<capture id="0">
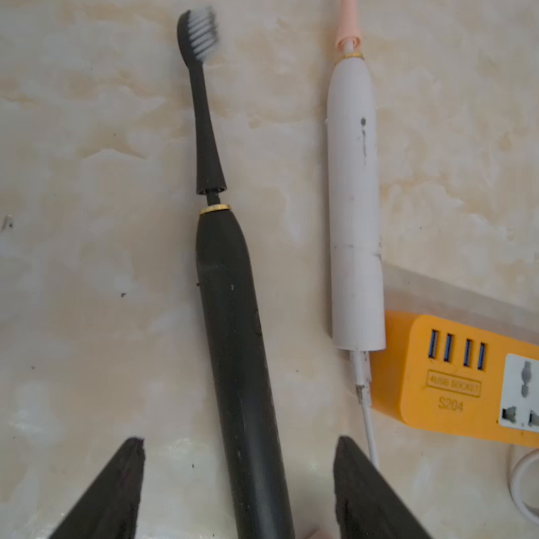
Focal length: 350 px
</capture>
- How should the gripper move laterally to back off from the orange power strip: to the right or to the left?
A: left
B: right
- A: left
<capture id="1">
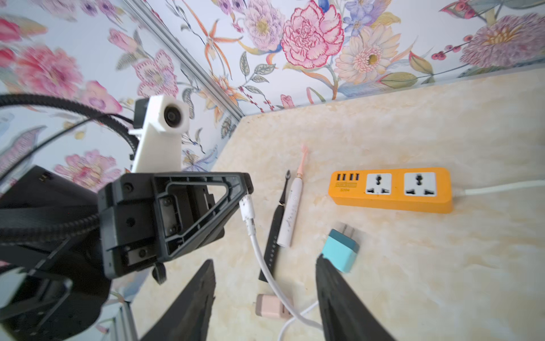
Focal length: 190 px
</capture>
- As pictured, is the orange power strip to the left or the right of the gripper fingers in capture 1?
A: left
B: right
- B: right
